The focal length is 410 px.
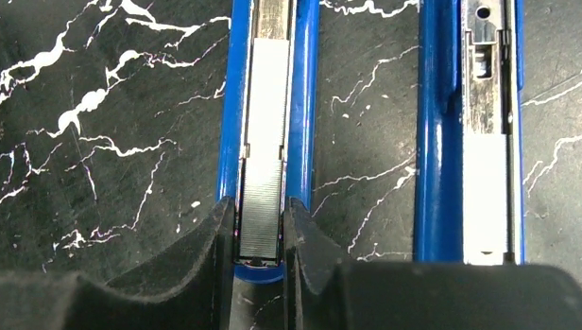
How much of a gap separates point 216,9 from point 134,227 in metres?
0.102

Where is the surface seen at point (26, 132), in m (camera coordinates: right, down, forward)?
(-0.128, -0.016, 0.193)

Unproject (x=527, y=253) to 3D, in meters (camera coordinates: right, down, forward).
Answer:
(0.083, 0.031, 0.146)

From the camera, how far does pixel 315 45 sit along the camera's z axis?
14.6 centimetres

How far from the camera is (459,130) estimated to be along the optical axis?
0.132m

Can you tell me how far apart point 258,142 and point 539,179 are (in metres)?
0.101

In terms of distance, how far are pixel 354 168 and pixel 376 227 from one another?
0.078 ft

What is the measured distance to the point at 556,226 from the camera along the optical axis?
146 mm

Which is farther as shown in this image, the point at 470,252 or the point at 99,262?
the point at 99,262

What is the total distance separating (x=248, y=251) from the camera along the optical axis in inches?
5.16

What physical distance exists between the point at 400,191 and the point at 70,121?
0.497 feet

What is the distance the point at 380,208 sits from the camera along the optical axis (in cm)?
15.8

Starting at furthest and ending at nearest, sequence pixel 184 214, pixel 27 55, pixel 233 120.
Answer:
pixel 27 55
pixel 184 214
pixel 233 120

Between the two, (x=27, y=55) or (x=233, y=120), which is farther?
(x=27, y=55)

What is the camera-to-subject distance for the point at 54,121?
7.49 inches

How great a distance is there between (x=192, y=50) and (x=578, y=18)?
150 millimetres

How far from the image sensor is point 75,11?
19.1 cm

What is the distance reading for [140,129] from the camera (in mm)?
181

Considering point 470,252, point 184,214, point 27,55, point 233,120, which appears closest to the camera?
point 470,252

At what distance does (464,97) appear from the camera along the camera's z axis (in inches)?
5.03

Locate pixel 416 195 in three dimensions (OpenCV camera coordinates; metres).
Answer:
(0.047, 0.011, 0.155)

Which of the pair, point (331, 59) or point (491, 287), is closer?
point (491, 287)

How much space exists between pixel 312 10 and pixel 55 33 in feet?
0.428
